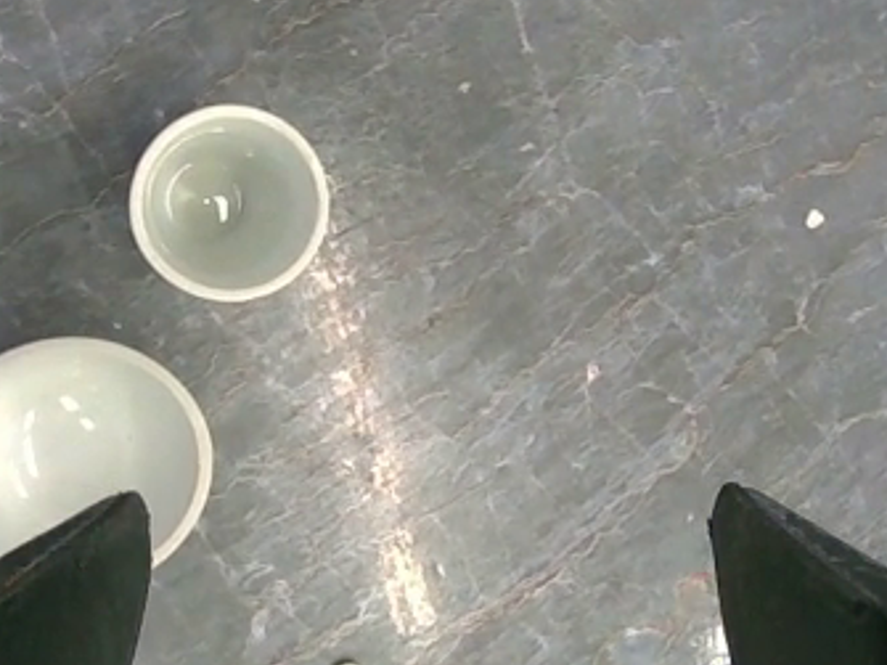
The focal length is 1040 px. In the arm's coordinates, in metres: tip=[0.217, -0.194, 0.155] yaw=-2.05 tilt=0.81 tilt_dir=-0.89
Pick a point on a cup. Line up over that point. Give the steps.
Cup: pixel (229, 184)
Where the gripper would land: (227, 378)
Gap right in the picture ≈ 0.001 m
Gap up in the picture ≈ 0.051 m
Picture right, in the arm's axes = (cos(yaw), sin(yaw)) = (cos(-2.05), sin(-2.05)) = (-0.461, -0.887)
Picture up, in the arm's axes = (-sin(yaw), cos(yaw)) = (0.887, -0.461)
Move = gap right * picture right + gap up * picture up = 0.001 * (-0.461, -0.887) + 0.051 * (0.887, -0.461) = (0.045, -0.024) m
Goal = tip + move = (0.217, -0.194) + (0.045, -0.024) = (0.262, -0.218) m
Length of the move = sqrt(0.045^2 + (-0.024)^2) = 0.051 m
Lined up already (within 0.02 m)? 0.051 >= 0.02, so no
